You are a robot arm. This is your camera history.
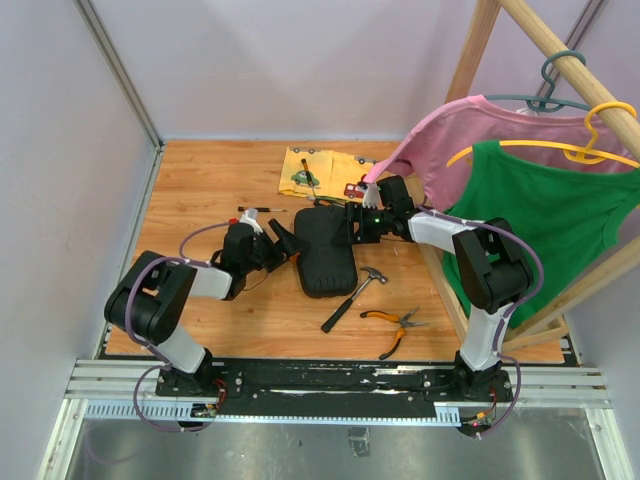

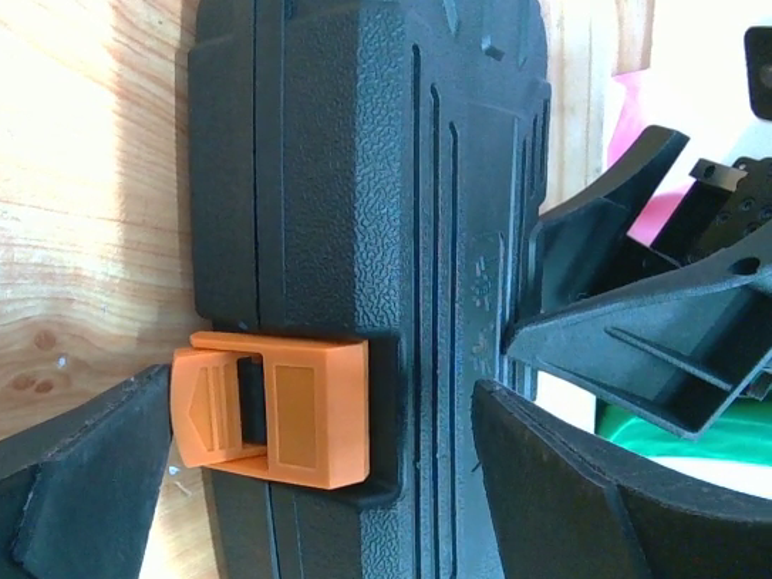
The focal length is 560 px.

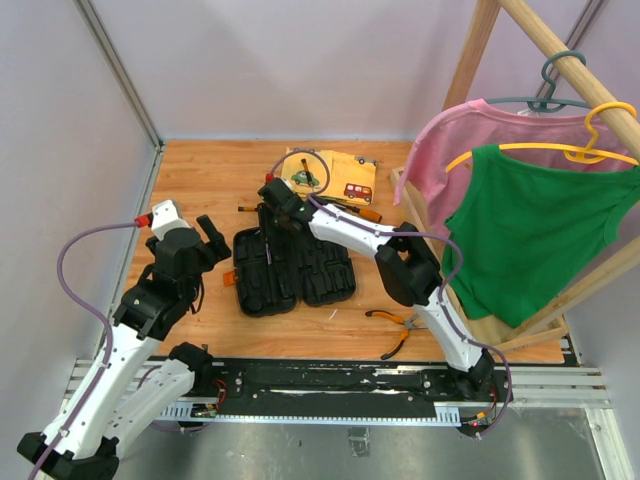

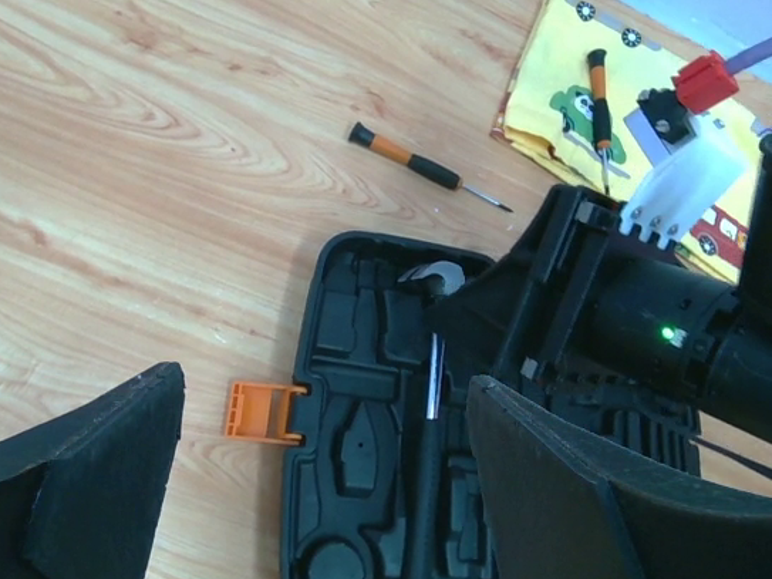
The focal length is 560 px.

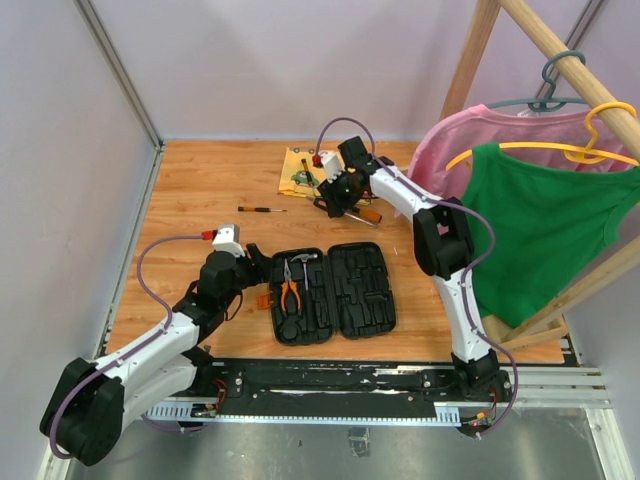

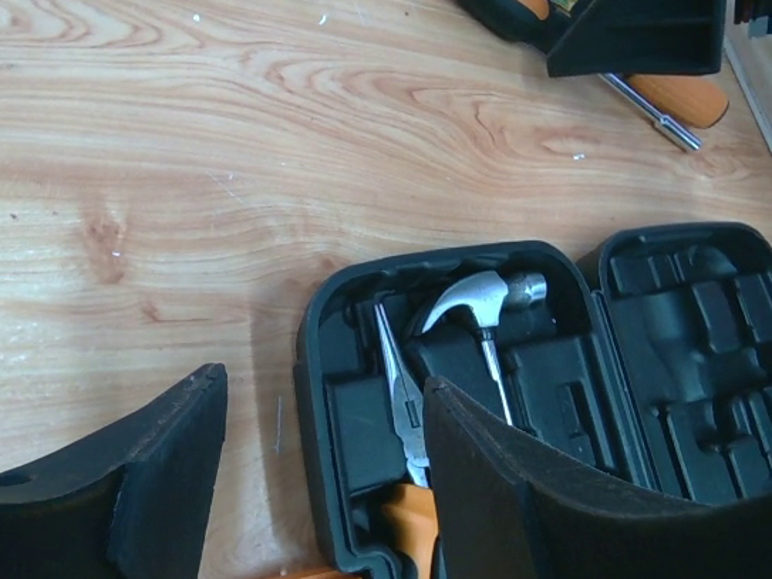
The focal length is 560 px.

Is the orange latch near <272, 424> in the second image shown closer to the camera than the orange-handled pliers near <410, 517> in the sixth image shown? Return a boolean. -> True
